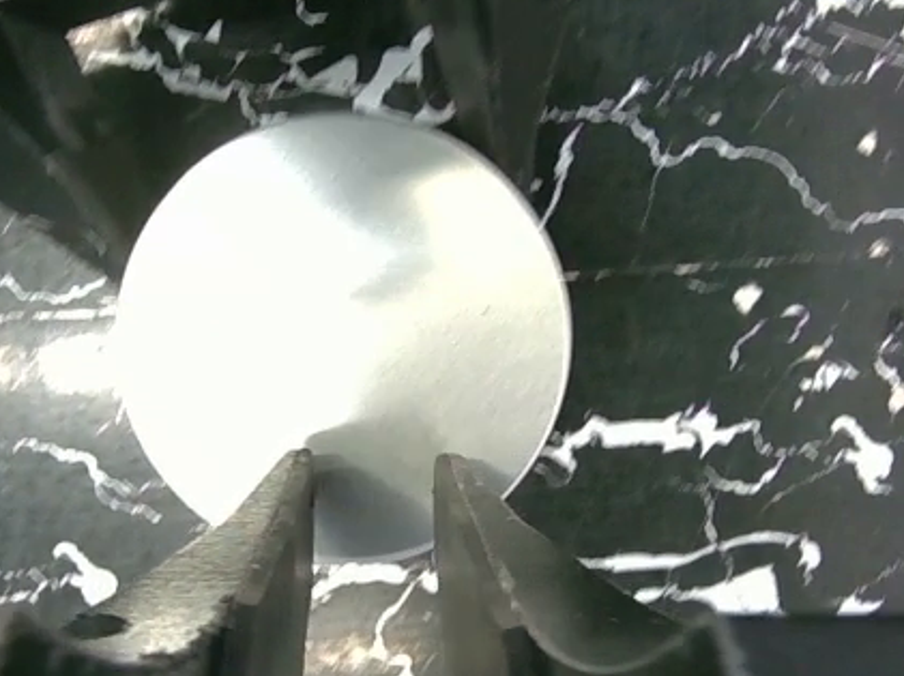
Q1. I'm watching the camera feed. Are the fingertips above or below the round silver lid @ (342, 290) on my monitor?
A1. In the photo, the fingertips are below the round silver lid @ (342, 290).

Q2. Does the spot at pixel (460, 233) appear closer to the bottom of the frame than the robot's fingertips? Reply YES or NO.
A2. NO.

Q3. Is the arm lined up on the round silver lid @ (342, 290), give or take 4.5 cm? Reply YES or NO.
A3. YES

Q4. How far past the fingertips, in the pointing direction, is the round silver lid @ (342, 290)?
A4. Looks like 25 mm.

